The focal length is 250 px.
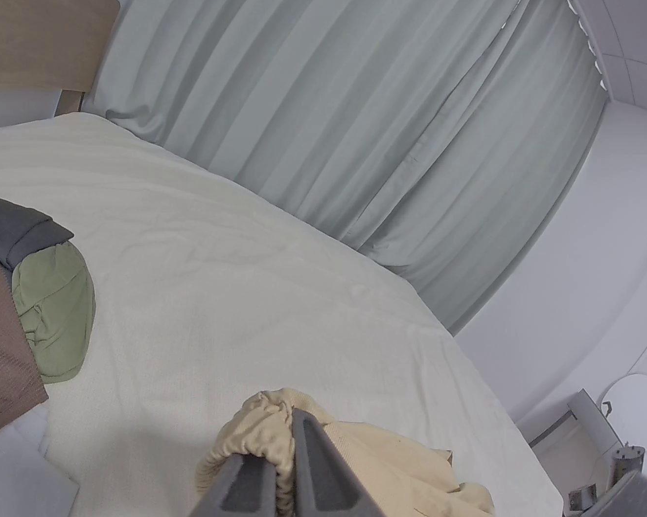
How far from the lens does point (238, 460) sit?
0.182 ft

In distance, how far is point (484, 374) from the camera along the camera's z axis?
1692 millimetres

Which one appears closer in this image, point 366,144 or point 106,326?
point 106,326

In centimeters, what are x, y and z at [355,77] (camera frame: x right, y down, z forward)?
(16.1, -79.0, 99.3)

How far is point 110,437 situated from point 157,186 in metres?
0.584

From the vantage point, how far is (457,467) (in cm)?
35.2

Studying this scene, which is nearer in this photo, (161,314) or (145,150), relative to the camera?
(161,314)

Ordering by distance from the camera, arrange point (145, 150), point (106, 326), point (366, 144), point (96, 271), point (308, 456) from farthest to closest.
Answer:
point (366, 144), point (145, 150), point (96, 271), point (106, 326), point (308, 456)

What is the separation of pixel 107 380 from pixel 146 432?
0.061m

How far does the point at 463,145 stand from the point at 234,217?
1.264m

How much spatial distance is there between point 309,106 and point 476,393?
126.6 cm

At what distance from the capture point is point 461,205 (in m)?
1.430

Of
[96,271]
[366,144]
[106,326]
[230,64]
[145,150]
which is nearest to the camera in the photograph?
[106,326]

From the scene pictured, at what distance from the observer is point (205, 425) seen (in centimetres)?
19.2

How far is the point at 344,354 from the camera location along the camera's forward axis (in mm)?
452

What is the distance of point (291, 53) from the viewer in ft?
2.834

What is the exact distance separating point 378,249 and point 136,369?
53.66 inches

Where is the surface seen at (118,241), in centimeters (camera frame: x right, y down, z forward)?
(-30.5, -3.2, 30.5)

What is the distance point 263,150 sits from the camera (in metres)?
1.059

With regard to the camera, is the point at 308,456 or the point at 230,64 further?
the point at 230,64

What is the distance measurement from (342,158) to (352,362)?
978 millimetres

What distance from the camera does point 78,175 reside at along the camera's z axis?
0.353 m

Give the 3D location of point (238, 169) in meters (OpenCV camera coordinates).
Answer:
(-0.369, -0.407, 1.071)
